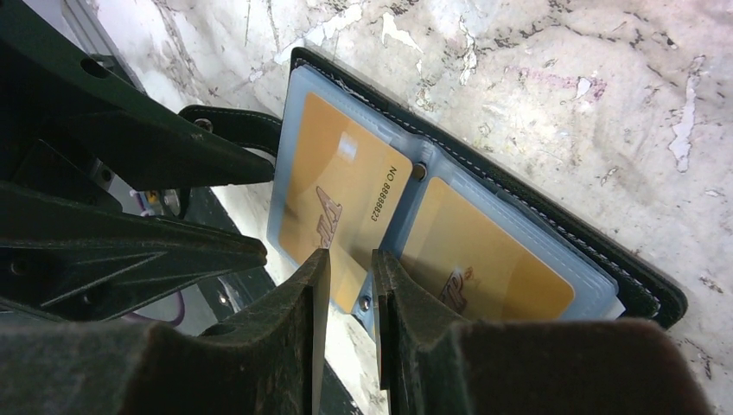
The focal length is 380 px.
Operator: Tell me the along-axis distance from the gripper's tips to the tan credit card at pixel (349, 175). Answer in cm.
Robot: 2.0 cm.
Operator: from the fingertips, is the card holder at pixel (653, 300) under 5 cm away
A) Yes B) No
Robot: B
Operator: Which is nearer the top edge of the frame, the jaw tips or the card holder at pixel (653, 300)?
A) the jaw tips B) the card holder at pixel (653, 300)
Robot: A
